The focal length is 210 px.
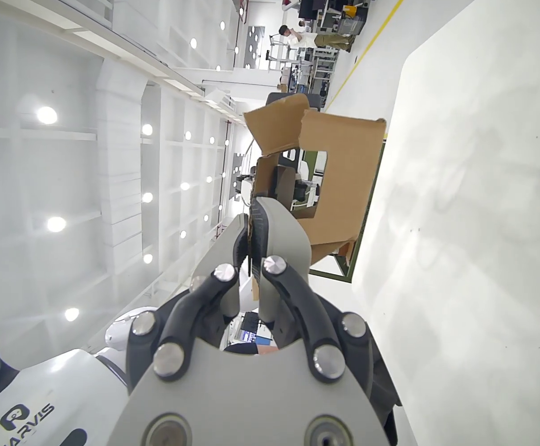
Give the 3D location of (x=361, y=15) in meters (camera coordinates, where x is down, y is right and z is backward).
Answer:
(-2.830, 1.258, -2.591)

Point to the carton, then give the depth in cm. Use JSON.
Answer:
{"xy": [336, 173], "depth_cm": 13.2}

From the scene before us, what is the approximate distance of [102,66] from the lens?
132.80 inches

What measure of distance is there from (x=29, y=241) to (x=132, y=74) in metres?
3.514

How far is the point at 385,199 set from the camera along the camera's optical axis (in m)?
0.478

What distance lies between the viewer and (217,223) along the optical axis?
7337 mm

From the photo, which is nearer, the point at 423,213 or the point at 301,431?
the point at 301,431

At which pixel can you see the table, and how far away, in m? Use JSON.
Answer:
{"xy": [460, 209], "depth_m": 0.266}

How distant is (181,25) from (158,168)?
10.893ft

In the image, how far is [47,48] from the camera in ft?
8.446

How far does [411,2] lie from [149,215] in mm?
5580

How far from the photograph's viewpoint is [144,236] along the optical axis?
4950mm

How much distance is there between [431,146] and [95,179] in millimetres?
5067

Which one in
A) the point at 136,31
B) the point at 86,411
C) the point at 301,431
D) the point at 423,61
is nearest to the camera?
the point at 301,431

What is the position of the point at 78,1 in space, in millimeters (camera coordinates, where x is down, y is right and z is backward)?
(-3138, -2714, -2309)

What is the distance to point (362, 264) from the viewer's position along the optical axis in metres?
0.561

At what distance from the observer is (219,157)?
688.4 cm

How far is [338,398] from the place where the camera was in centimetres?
5.3

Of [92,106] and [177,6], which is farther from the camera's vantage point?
[177,6]
